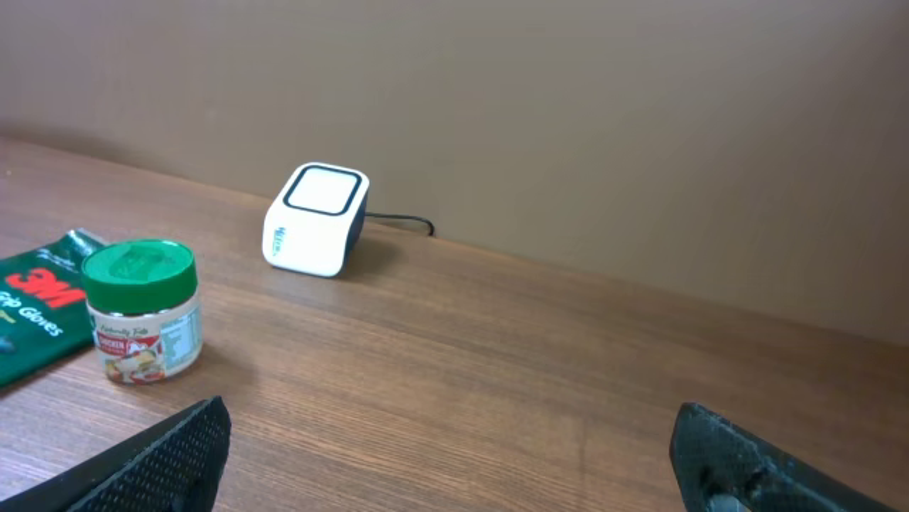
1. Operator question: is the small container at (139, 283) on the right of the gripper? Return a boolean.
False
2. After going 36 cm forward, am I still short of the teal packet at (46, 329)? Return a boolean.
False
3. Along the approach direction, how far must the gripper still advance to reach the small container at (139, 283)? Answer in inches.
About 7.3 in
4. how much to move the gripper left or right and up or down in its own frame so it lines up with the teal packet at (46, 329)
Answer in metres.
Left by 0.296 m, then down by 0.117 m
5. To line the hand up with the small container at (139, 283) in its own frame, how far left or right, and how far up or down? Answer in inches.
Left by 7.8 in, then down by 2.6 in
